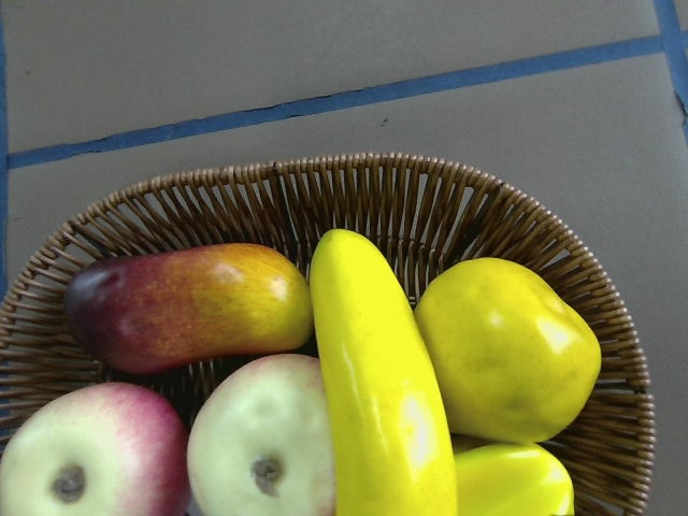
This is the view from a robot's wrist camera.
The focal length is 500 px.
Depth to the stubby yellow pear-shaped fruit at pixel 505,348, please. (in cm) No need to be exact. Reply in plain English.
The stubby yellow pear-shaped fruit at pixel 505,348 appears at a camera distance of 18cm.

What's the distance between the spot at 6,194 and the stubby yellow pear-shaped fruit at pixel 505,348? (in cm) No need to be exact. Reply in plain English.
A string stretched from the spot at 6,194 to the stubby yellow pear-shaped fruit at pixel 505,348 would measure 31cm.

Estimate the camera's range to the spot at 176,214. (in cm) No need to be exact. Reply in plain English.
From the lens, the spot at 176,214 is about 26cm away.

Tell me the distance from the viewpoint to the spot at 235,191. (in cm) No need to be exact. Reply in plain English.
The distance between the lens and the spot at 235,191 is 25cm.

Say the depth of the spot at 450,291. (in cm) No need to be exact. Reply in plain English.
The camera's distance to the spot at 450,291 comes out to 20cm.

Give me the range from the camera to the spot at 257,300. (in cm) No need to be exact. Reply in plain English.
The camera sees the spot at 257,300 at a depth of 22cm.

How far is it from the spot at 257,300 over to the spot at 333,449? (in cm) No need to be exact. Reply in plain English.
The actual distance between the spot at 257,300 and the spot at 333,449 is close to 7cm.

From the camera's point of view, which is nearer: the spot at 514,88 or the spot at 333,449? Reply in plain English.
Of the spot at 514,88 and the spot at 333,449, nearest the camera position is the spot at 333,449.

